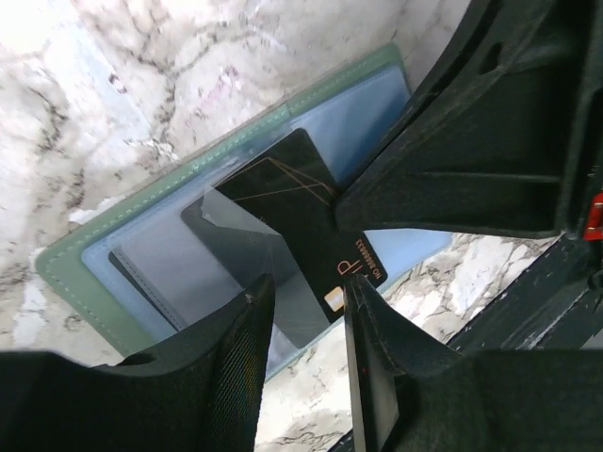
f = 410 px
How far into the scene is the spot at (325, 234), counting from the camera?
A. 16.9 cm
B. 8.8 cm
A
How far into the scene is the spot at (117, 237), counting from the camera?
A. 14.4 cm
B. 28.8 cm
A
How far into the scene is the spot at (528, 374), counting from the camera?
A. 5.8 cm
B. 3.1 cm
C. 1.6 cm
B
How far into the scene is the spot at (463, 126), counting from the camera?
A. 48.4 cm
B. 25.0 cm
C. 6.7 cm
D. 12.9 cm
D
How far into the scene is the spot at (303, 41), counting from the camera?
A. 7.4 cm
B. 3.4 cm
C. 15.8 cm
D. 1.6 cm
C
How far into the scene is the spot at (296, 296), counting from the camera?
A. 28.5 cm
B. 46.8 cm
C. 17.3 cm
C
